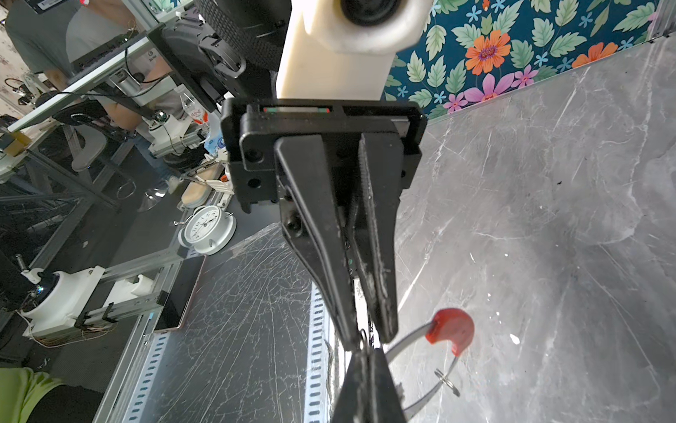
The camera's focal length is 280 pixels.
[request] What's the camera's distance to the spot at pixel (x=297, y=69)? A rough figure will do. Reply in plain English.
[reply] About 13 cm from the camera.
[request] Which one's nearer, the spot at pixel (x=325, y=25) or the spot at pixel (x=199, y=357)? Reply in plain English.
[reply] The spot at pixel (x=325, y=25) is in front.
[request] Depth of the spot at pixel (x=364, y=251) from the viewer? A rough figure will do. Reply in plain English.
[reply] The spot at pixel (x=364, y=251) sits about 12 cm away.
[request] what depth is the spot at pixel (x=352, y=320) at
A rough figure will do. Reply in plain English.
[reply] I'd say 10 cm.
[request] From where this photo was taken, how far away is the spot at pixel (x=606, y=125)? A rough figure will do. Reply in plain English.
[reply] 47 cm.
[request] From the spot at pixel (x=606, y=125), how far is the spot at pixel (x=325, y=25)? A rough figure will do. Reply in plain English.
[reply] The distance is about 64 cm.
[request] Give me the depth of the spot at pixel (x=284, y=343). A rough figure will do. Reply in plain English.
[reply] Roughly 51 cm.
